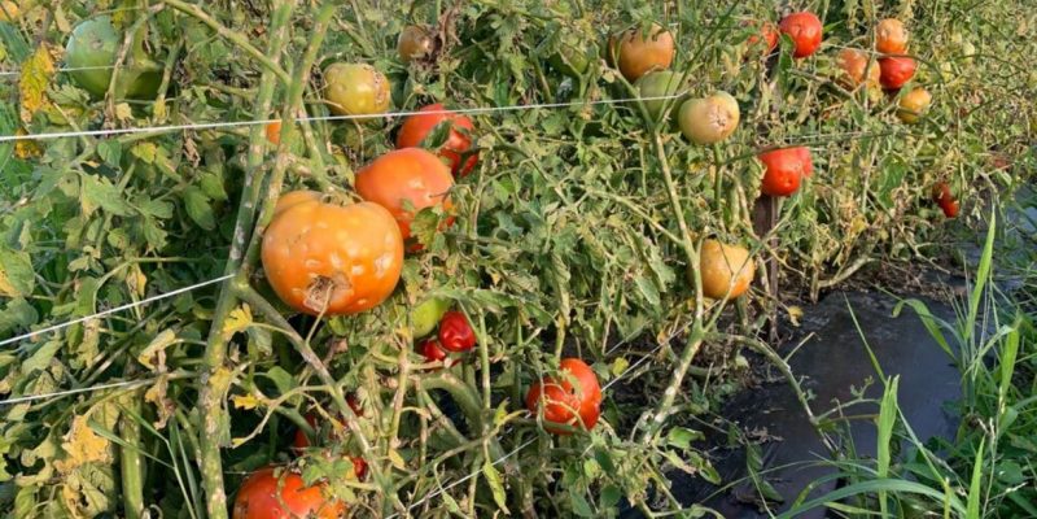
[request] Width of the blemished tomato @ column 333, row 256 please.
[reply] 9.1 cm
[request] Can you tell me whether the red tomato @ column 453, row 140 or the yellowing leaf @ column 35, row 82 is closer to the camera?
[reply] the yellowing leaf
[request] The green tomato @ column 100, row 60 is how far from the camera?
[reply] 95.0 cm
